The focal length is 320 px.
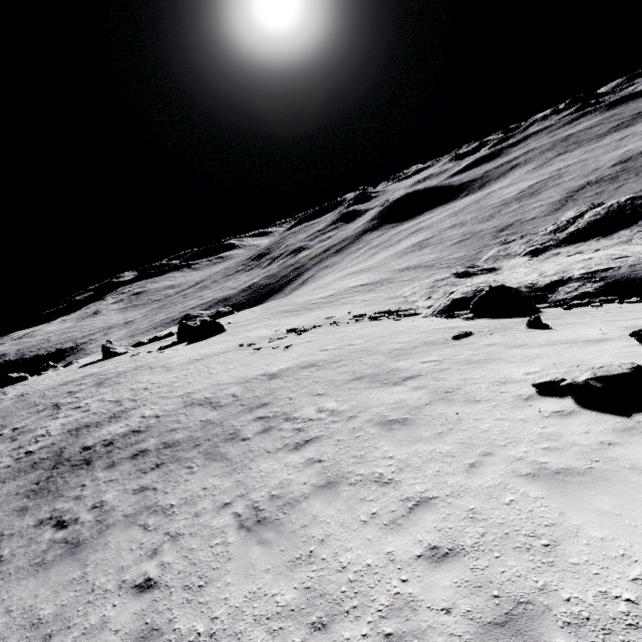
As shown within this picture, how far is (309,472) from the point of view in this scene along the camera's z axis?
26.1ft

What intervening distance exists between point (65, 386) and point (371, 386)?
31.5 m

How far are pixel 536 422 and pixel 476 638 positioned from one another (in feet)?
14.5

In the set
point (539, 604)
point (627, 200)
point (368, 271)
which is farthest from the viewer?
point (368, 271)

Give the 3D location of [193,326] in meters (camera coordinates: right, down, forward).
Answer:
(-17.02, 0.73, 42.72)

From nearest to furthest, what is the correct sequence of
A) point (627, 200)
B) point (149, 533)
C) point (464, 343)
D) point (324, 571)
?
point (324, 571) < point (149, 533) < point (464, 343) < point (627, 200)

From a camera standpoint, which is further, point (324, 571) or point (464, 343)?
point (464, 343)

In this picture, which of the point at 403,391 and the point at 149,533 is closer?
the point at 149,533

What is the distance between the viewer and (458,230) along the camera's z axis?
71938 mm

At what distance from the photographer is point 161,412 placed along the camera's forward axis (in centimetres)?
1584

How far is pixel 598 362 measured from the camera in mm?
8070

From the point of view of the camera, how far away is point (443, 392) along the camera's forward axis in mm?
9461

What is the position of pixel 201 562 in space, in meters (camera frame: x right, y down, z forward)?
(-2.43, 4.89, 6.50)

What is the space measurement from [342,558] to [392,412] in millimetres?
4493

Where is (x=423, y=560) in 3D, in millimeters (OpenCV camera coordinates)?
(1514, 3523, 4727)

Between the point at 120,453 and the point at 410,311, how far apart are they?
22315mm

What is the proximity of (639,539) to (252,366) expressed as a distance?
57.0 feet

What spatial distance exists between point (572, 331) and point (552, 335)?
67cm

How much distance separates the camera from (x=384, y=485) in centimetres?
668

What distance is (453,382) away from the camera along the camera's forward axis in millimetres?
9844

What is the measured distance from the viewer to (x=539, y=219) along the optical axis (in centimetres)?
5456

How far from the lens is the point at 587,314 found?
14.6 meters

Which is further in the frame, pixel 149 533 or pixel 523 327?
pixel 523 327
